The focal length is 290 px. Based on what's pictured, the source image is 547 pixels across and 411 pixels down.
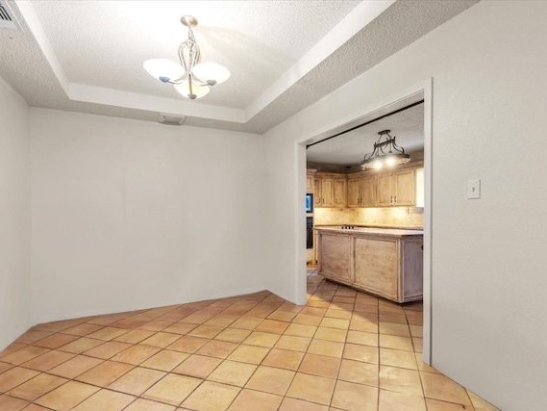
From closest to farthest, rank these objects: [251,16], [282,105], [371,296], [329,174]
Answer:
[251,16] → [282,105] → [371,296] → [329,174]

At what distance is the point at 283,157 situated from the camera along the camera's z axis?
395 cm

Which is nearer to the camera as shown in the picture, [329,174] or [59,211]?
[59,211]

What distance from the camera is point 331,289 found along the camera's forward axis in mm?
4464

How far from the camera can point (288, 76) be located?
280 cm

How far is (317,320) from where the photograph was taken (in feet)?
10.4

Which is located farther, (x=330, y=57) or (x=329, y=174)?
(x=329, y=174)

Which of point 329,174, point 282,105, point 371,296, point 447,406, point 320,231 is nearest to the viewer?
point 447,406

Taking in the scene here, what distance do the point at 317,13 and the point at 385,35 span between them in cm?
50

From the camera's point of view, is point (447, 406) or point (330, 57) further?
point (330, 57)

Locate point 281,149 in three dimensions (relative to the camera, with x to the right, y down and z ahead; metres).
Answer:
(0.11, -0.78, 4.00)

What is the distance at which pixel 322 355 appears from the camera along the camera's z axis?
7.76ft

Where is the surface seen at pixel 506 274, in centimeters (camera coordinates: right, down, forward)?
(132, 39, 160)

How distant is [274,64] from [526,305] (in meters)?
2.59

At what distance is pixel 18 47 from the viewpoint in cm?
214

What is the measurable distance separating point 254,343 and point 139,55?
278 cm

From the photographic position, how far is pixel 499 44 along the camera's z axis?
162 centimetres

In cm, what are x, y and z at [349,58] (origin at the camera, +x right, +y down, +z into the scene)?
(61, -119, 229)

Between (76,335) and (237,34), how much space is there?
126 inches

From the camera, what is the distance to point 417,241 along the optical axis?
3721 millimetres

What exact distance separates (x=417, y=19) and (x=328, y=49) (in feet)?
2.13

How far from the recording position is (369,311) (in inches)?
135

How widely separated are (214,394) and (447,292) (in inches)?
67.3
